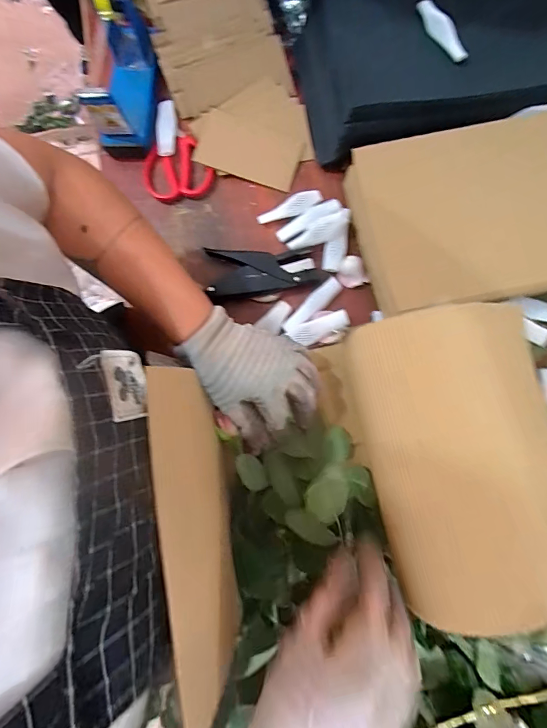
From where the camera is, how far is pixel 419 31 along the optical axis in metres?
0.41

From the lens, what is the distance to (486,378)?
0.33m

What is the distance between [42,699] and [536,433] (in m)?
0.39

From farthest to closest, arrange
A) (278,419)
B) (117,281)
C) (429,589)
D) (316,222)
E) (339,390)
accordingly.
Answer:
1. (316,222)
2. (339,390)
3. (278,419)
4. (117,281)
5. (429,589)

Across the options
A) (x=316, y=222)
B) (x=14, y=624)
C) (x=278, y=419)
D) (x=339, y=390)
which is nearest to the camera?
(x=14, y=624)

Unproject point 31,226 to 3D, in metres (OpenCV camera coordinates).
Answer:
(-0.163, -0.096, 0.254)

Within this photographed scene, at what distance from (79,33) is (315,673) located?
188.5 centimetres

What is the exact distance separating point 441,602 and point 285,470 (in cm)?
16.1

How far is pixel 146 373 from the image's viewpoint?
26.7 centimetres

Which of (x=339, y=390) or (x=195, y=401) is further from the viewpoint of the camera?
(x=339, y=390)

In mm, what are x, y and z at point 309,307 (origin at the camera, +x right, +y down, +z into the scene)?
(45, -78, 489)

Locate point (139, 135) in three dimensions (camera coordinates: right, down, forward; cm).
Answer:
(-18.7, -32.1, 49.0)

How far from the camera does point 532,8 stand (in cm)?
39.5

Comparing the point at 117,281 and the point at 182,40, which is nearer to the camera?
the point at 117,281

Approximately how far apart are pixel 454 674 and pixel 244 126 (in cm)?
67.7

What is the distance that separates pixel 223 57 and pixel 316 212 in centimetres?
25.4

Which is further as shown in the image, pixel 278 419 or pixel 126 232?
pixel 278 419

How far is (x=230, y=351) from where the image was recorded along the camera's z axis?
360 millimetres

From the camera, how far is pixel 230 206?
0.51 m

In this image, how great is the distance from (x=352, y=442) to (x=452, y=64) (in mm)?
466

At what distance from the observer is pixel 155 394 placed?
28.0 cm

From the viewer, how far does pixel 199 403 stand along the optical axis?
1.212 ft

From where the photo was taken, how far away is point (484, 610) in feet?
0.94
